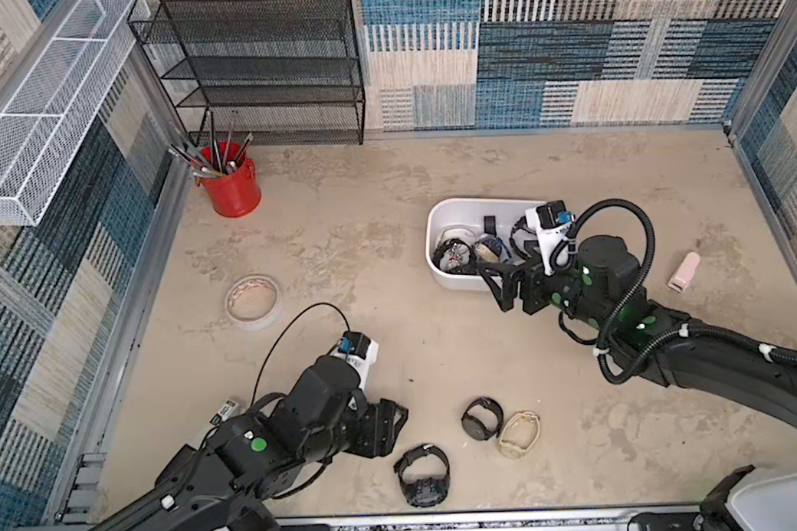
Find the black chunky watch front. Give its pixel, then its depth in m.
(424, 490), 0.762 m
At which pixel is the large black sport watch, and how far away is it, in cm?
(452, 254), 102.3 cm
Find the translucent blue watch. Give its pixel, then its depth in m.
(488, 250), 0.981 m
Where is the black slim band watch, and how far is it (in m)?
(483, 418), 0.862 m
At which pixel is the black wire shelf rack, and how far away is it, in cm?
(270, 57), 111.8 cm
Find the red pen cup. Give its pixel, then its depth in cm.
(235, 193), 110.0 cm
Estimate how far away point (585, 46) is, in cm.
111.9
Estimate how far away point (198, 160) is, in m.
1.037
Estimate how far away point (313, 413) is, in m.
0.622
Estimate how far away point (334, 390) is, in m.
0.633
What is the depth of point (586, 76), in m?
1.173
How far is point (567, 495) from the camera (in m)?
0.799
